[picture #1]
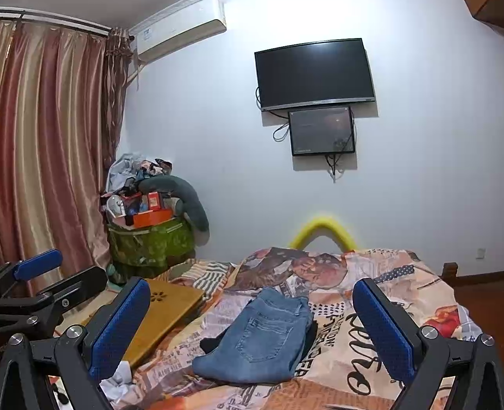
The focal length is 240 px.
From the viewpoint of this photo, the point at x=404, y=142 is 127 centimeters away.
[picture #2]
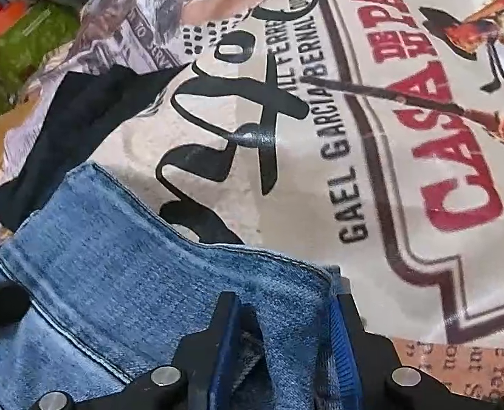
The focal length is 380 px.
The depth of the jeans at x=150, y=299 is 13 centimeters.
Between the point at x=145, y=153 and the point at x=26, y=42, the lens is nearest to the point at x=145, y=153.
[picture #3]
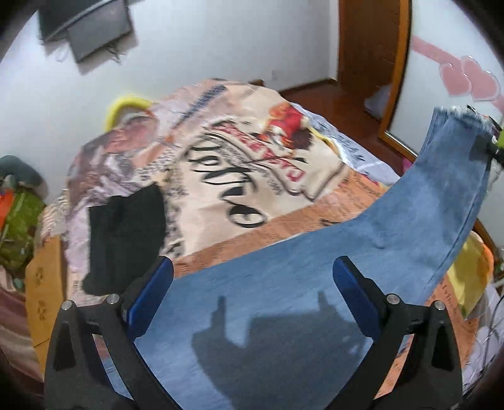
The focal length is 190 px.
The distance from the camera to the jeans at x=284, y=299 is 19 centimeters.
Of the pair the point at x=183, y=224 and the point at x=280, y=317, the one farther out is the point at x=183, y=224.
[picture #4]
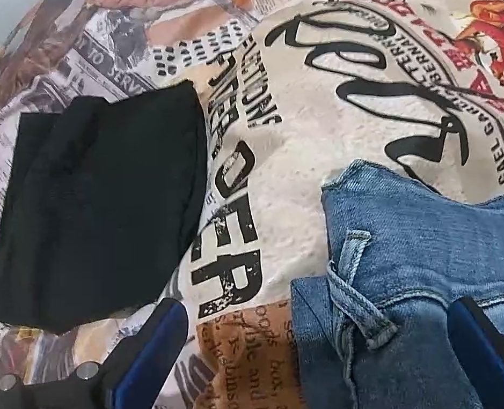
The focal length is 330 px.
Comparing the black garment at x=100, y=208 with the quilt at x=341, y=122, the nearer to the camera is the quilt.
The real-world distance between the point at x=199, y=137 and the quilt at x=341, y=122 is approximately 14 centimeters.
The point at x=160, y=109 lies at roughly 33 centimeters from the camera.
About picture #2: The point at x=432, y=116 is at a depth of 17 centimeters.
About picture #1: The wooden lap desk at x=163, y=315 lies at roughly 74 centimeters from the camera.
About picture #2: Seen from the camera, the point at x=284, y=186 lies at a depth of 17 centimeters.
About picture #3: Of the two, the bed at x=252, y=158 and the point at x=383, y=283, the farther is the bed at x=252, y=158.
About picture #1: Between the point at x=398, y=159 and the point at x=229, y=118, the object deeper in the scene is the point at x=229, y=118.
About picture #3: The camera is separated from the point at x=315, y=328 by 16 centimeters.
